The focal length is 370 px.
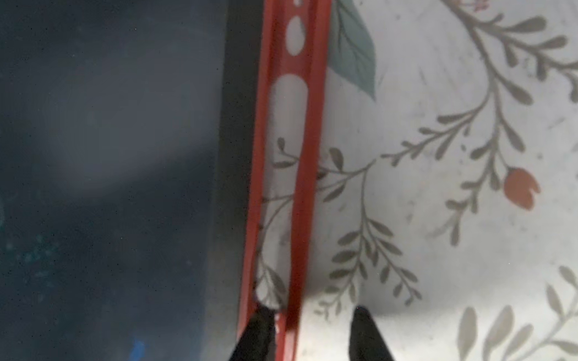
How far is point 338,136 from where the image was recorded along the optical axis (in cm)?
9.4

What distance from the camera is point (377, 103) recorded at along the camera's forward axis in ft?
0.30

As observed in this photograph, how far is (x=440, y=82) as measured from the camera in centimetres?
8.7

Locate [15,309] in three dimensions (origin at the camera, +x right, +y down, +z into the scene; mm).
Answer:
(-78, 33, 120)

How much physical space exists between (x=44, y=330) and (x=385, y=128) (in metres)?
0.11

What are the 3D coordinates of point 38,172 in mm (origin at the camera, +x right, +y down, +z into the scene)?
(-68, -3, 107)

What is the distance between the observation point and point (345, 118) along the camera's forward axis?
9.3 centimetres

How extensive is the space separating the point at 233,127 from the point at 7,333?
9.0 cm

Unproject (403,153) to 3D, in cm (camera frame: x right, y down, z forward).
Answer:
(2.9, -0.7, 9.3)

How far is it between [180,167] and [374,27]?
6.0 cm

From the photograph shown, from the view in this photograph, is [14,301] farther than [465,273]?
Yes

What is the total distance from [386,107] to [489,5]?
34mm

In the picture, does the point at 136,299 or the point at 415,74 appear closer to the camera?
the point at 415,74

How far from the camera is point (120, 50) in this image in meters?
0.09

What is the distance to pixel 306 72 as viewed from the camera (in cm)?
9.1

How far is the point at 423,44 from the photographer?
85 millimetres

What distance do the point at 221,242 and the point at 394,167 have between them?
0.05 meters

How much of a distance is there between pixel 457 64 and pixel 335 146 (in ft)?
0.12

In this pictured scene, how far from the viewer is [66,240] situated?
11.1 cm

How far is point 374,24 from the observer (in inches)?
3.38
